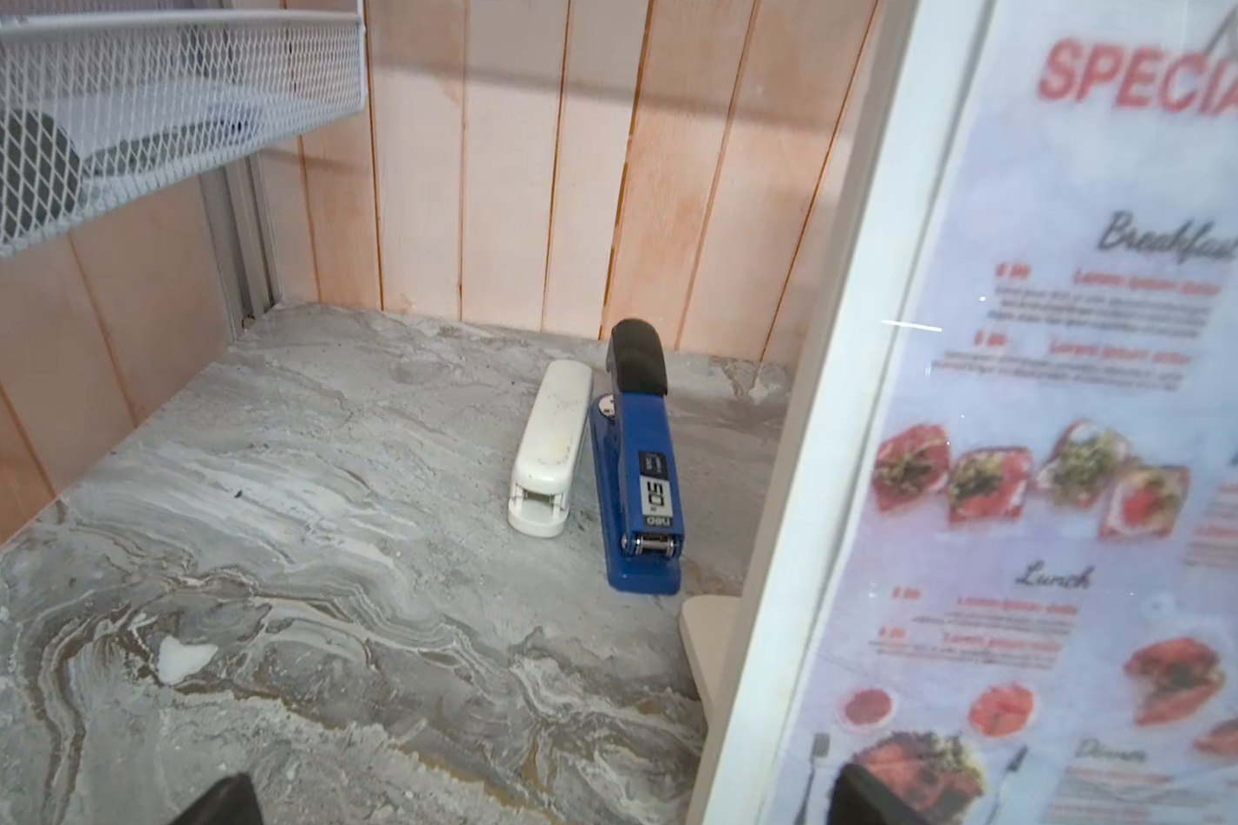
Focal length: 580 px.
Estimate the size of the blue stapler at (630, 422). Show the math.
Actual span ≈ 14.4 cm
Edges: (619, 322), (649, 593)
Apparent span = √((649 − 619)² + (593 − 322)²) = 273 px
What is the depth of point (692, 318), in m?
0.456
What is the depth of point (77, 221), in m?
0.188
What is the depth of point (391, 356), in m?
0.404
